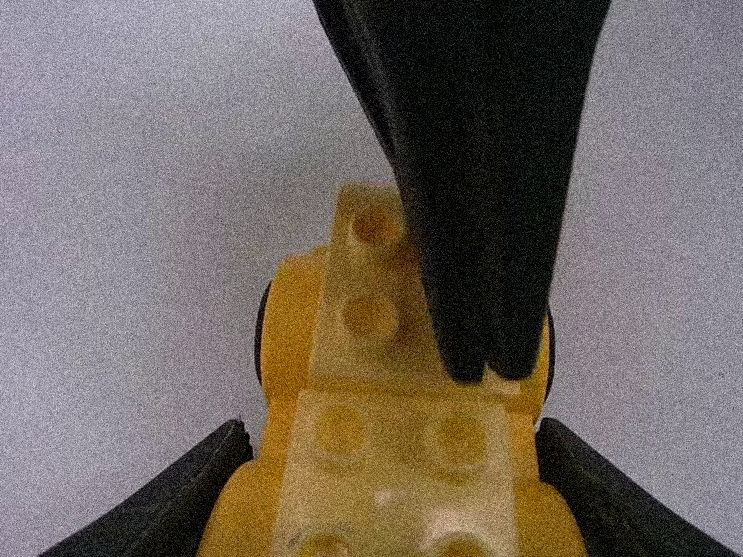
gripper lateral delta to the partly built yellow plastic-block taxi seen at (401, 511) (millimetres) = 2 right
